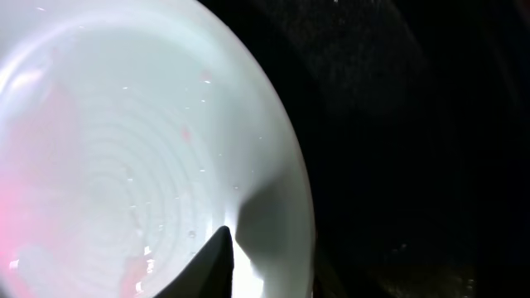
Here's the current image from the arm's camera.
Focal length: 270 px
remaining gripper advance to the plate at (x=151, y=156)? 2.7 cm
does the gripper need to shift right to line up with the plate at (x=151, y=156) No
